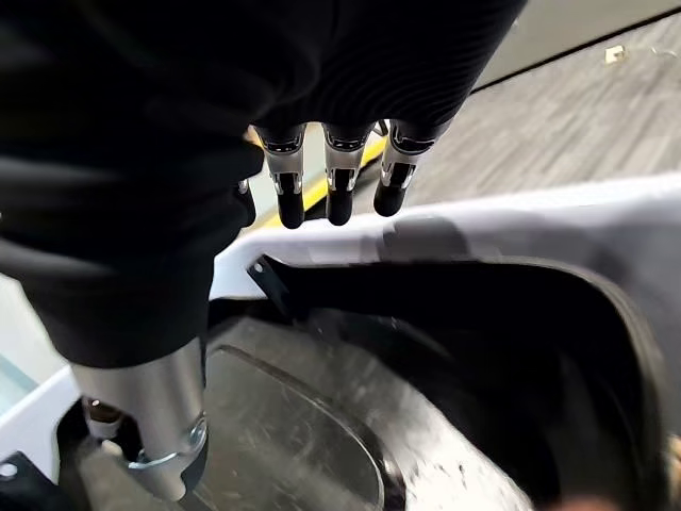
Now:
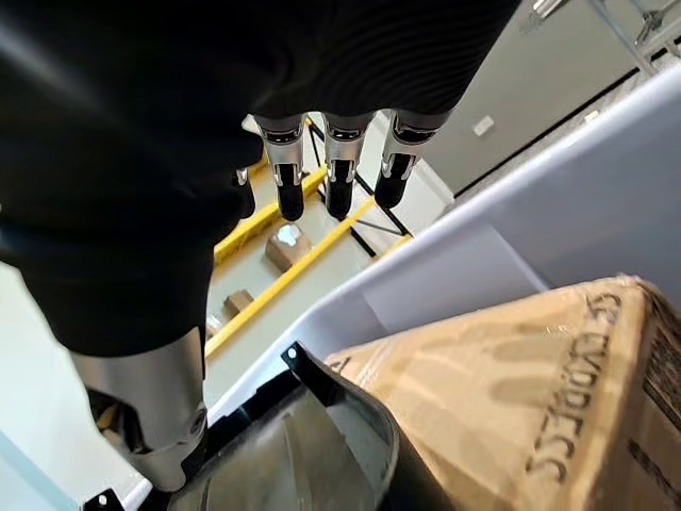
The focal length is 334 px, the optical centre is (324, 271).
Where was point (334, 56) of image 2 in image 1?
on the gripper
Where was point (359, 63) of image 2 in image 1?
on the gripper
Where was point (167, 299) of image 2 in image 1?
on the gripper
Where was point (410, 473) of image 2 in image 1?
on the gripper
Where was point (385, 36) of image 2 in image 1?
on the gripper
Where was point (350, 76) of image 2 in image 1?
on the gripper
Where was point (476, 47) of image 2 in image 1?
on the gripper
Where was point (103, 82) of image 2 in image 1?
on the gripper
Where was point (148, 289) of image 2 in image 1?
on the gripper
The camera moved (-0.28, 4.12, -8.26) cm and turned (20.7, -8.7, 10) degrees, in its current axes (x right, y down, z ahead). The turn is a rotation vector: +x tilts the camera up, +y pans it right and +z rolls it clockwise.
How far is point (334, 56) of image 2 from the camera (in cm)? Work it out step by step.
Same point in image 1: it moves with the camera, so can't triangulate
Depth ≈ 6.3 cm
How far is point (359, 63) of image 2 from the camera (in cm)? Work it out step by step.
Same point in image 1: it moves with the camera, so can't triangulate
Depth ≈ 6.6 cm
